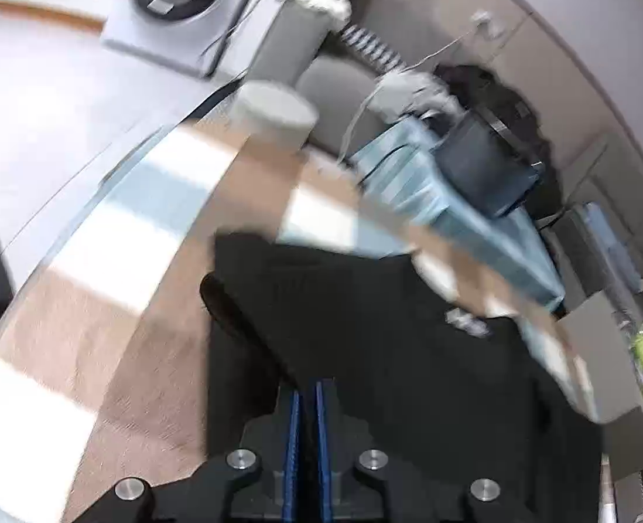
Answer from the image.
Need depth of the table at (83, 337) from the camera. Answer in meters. 0.150 m.
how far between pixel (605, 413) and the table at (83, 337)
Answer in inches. 35.7 in.
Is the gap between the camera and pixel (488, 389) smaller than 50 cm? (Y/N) Y.
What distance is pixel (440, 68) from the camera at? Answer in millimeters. 1644 mm.
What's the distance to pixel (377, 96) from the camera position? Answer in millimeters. 1285 mm.
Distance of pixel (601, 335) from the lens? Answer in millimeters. 732 mm.
